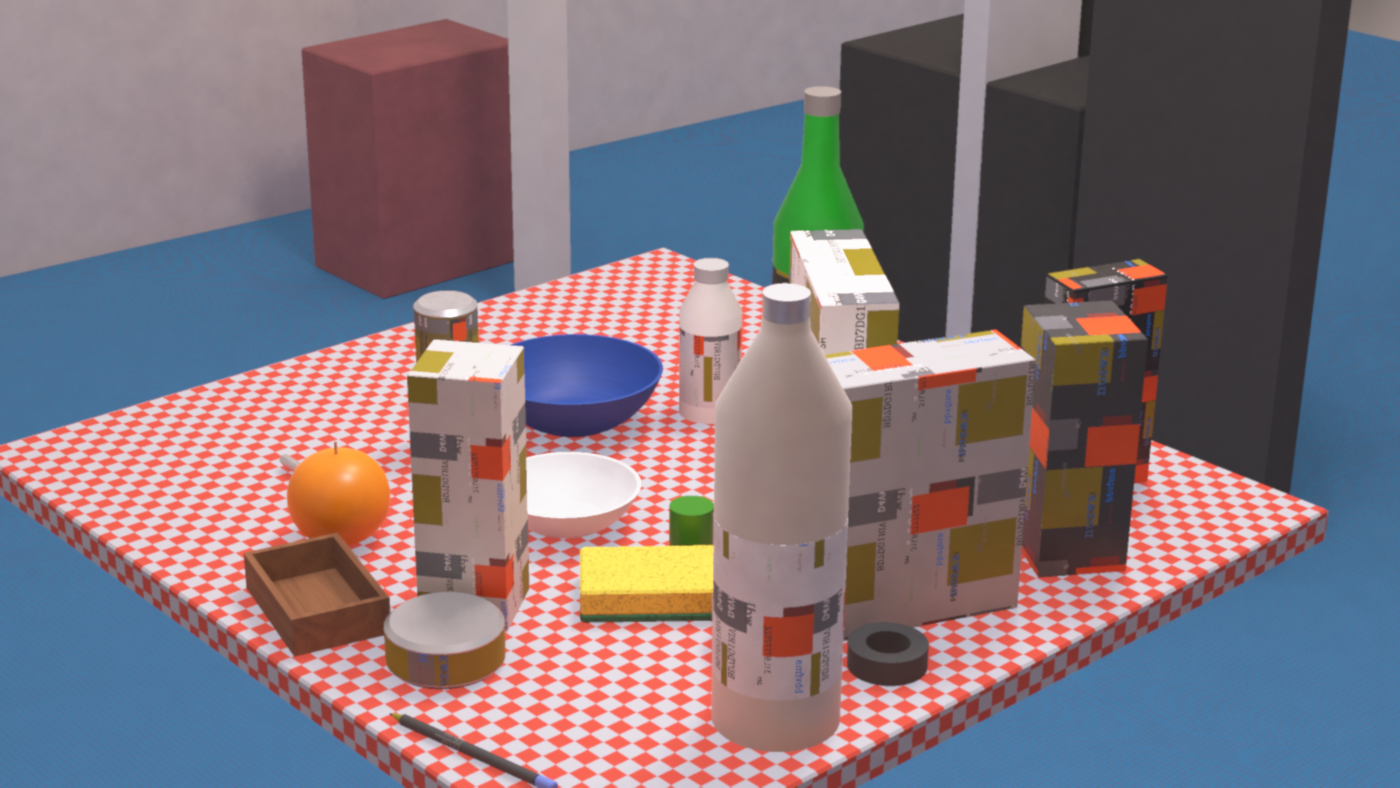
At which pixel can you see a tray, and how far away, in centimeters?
(316, 593), 170.4 centimeters

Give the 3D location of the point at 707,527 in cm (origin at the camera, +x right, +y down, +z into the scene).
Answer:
(0.6, 10.3, 174.9)

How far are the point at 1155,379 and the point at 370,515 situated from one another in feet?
2.11

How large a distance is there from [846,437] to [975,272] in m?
2.37

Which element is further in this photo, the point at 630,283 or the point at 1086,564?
the point at 630,283

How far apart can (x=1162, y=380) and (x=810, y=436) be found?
2092 mm

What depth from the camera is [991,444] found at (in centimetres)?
163.2

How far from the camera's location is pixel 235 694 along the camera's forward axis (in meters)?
3.06

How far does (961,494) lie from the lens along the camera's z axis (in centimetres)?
163.9

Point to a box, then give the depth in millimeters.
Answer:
[470, 472], 1612 millimeters

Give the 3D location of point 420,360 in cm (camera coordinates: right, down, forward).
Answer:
(-19.8, -2.4, 161.3)

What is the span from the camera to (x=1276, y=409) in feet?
10.79

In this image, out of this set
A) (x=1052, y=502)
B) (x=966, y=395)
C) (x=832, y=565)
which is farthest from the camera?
(x=1052, y=502)

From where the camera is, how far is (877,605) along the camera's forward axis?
1.65 meters

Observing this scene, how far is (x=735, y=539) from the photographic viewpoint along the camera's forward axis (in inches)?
57.69

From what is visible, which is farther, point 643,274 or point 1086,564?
point 643,274

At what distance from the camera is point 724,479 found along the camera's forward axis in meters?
1.46

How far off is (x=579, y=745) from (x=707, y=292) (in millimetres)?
552

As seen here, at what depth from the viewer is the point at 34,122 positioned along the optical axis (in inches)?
174.23
